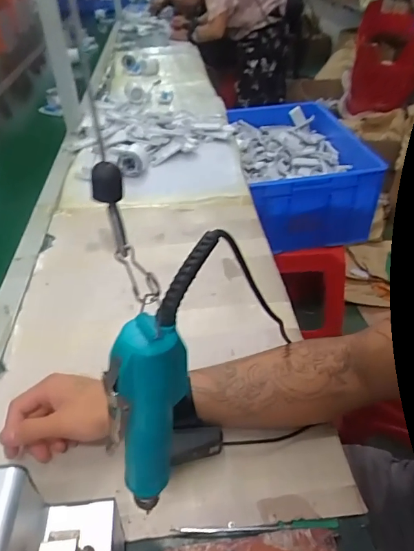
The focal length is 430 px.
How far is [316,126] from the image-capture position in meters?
1.401

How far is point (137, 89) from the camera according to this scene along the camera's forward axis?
1329mm

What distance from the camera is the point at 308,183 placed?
1048 mm

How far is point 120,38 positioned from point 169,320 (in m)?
2.313

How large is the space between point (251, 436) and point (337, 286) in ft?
2.895

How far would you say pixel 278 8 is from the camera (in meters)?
1.930

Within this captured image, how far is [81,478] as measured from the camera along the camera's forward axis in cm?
43.3

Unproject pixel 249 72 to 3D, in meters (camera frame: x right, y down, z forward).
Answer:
(0.198, -0.954, 2.012)

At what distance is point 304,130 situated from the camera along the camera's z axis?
4.560ft

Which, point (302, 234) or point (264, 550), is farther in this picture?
point (302, 234)

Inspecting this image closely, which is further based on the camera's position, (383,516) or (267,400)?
(383,516)

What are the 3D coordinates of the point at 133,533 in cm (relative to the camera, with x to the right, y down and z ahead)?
(-6.8, 23.8, 39.5)

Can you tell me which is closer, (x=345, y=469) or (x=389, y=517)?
(x=345, y=469)

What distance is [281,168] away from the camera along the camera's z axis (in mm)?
1296

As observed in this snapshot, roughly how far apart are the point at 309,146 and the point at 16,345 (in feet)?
3.482

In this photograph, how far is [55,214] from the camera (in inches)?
32.18

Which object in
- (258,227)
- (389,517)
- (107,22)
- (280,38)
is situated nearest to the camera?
(389,517)

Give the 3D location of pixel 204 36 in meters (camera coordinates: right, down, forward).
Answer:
(-0.010, -1.035, 1.856)

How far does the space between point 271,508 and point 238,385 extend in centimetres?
11.8

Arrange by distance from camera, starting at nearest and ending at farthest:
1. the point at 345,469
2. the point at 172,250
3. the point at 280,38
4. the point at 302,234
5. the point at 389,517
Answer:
the point at 345,469 < the point at 389,517 < the point at 172,250 < the point at 302,234 < the point at 280,38

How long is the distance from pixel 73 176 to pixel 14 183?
494mm

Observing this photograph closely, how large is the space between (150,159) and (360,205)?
0.555 meters

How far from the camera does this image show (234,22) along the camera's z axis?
6.282ft
